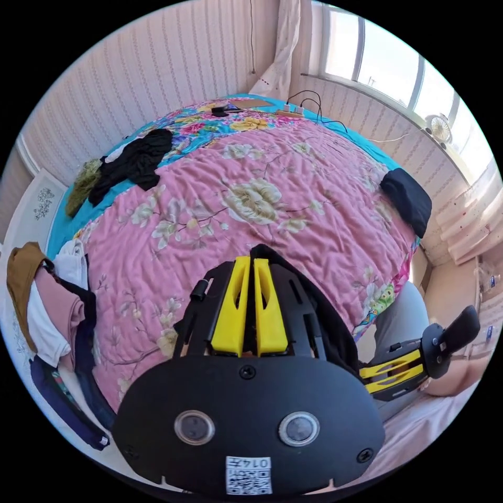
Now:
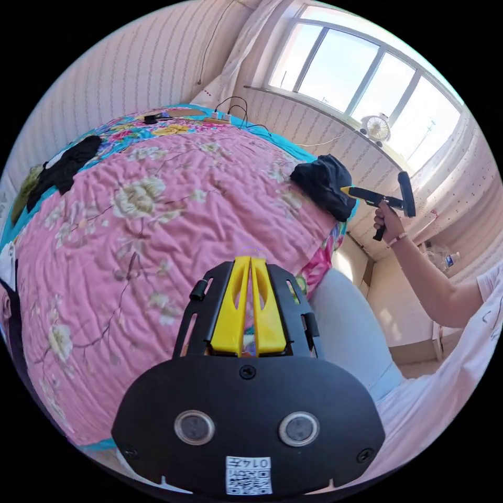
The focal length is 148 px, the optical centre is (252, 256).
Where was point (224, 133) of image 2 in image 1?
[306, 130]
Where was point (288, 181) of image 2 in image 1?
[378, 190]
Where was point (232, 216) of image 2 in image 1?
[346, 229]
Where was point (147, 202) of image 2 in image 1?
[267, 208]
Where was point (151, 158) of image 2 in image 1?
[250, 158]
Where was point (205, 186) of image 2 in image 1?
[317, 195]
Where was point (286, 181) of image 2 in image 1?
[377, 190]
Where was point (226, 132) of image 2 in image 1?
[306, 128]
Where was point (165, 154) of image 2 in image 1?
[264, 155]
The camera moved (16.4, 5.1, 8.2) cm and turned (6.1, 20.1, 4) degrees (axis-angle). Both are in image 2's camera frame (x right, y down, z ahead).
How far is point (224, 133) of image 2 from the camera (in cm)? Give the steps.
Same point in image 1: (306, 130)
Lens distortion: too large to triangulate
Depth by eye: about 62.1 cm
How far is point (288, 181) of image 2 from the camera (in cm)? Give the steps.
Same point in image 1: (378, 190)
Lens distortion: too large to triangulate
Depth by eye: about 50.0 cm
